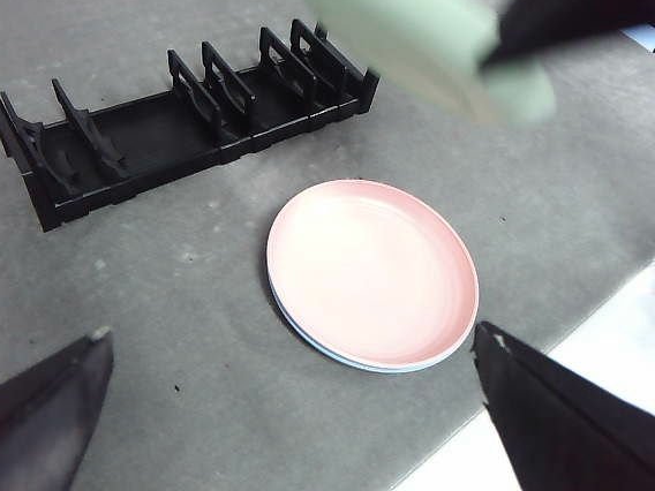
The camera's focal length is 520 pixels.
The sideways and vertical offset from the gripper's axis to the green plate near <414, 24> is 6 centimetres right and 7 centimetres up.
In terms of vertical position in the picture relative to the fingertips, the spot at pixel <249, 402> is further down.
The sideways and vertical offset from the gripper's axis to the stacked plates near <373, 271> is 7 centimetres right and 16 centimetres down.
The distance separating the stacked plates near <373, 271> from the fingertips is 39 centimetres.
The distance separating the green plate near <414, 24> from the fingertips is 21 centimetres.
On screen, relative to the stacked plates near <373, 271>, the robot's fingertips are lower.
